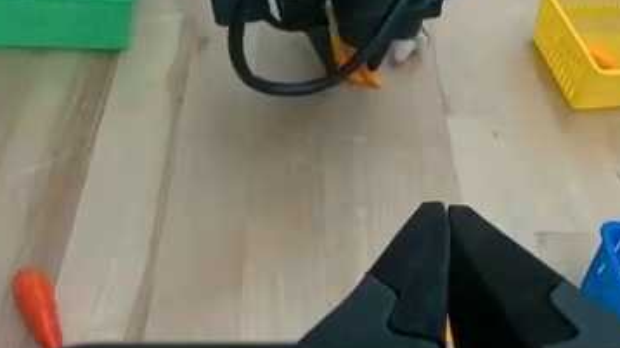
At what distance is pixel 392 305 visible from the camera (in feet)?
0.217

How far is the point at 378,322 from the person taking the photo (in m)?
0.062

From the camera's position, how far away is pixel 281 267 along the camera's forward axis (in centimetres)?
33.4

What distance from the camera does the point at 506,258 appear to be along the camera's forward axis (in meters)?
0.078

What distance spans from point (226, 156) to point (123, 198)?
0.211 ft

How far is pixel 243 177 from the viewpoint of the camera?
36.6cm

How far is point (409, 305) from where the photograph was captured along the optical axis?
0.216 ft

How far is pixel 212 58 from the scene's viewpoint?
422 mm

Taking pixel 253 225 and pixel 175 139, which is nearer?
pixel 253 225

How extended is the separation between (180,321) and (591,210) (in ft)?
0.910

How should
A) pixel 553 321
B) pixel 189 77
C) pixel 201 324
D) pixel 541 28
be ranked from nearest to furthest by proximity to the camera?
1. pixel 553 321
2. pixel 201 324
3. pixel 189 77
4. pixel 541 28

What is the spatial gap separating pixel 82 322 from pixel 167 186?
88 mm

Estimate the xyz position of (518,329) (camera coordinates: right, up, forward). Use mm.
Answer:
(24, -18, 62)

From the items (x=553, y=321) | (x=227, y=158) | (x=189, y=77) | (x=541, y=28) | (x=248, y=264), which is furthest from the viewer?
(x=541, y=28)

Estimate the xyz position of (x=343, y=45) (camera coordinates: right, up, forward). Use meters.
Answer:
(0.024, 0.089, 0.384)

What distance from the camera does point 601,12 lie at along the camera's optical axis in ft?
1.546

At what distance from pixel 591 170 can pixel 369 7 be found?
22.5 centimetres

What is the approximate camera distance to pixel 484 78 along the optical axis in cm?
44.2

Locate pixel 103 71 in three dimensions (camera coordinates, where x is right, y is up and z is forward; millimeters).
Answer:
(-139, 71, 404)

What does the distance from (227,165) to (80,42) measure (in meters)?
0.139

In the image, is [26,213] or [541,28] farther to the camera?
[541,28]

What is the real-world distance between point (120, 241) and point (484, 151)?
9.64 inches

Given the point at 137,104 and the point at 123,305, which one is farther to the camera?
the point at 137,104
